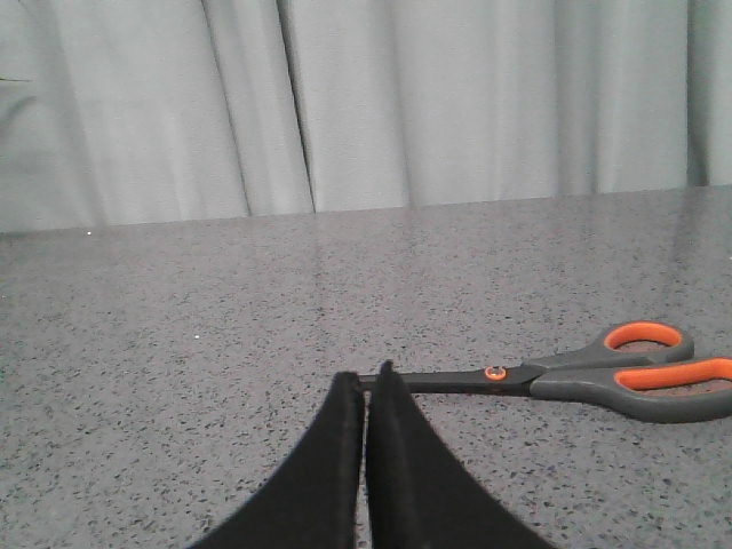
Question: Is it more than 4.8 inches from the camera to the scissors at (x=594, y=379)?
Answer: Yes.

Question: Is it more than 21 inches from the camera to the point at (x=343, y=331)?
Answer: No.

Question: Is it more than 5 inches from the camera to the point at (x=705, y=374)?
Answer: Yes.

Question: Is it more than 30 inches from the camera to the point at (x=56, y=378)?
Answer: No.

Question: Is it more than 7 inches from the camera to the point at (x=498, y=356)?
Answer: Yes.

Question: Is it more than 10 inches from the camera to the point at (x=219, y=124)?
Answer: Yes.

